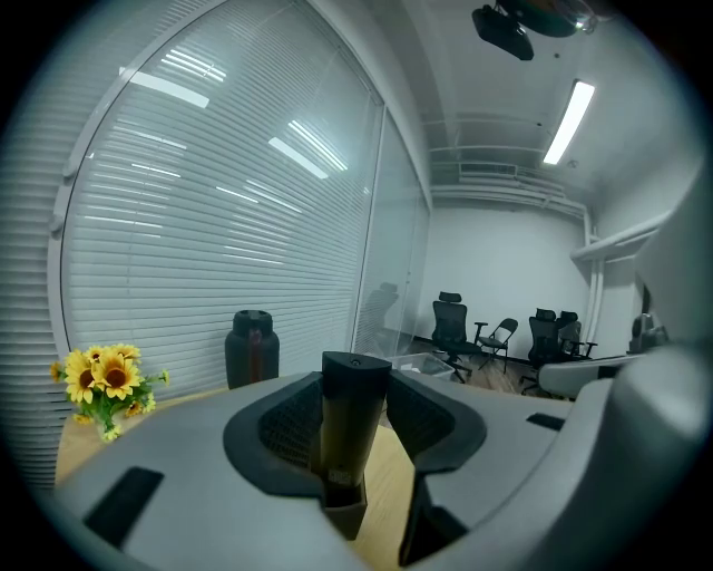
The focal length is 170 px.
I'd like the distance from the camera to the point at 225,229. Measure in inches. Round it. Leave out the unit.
14

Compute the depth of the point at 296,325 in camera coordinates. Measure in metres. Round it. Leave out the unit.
0.61

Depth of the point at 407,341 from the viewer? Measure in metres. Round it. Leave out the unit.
2.48

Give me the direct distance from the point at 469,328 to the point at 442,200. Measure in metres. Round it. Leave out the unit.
2.43

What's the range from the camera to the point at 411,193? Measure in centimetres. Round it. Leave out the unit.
165

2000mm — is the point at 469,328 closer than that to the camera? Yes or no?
no

